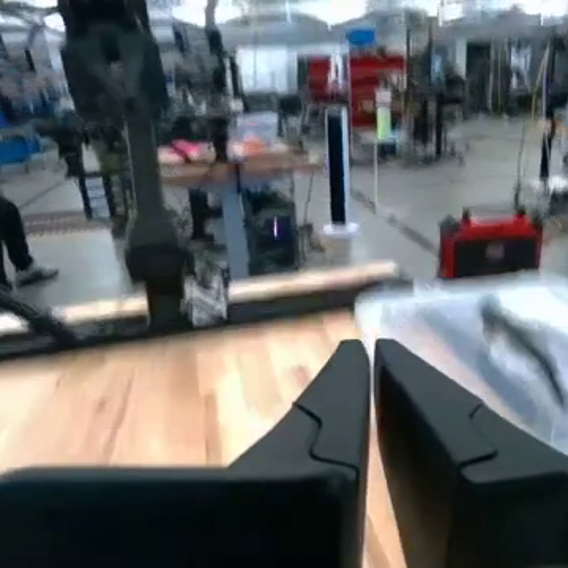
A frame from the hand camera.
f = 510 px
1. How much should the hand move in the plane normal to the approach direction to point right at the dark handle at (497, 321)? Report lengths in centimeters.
11.9 right, then 10.5 down
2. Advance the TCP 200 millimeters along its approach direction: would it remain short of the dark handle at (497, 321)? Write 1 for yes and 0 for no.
1
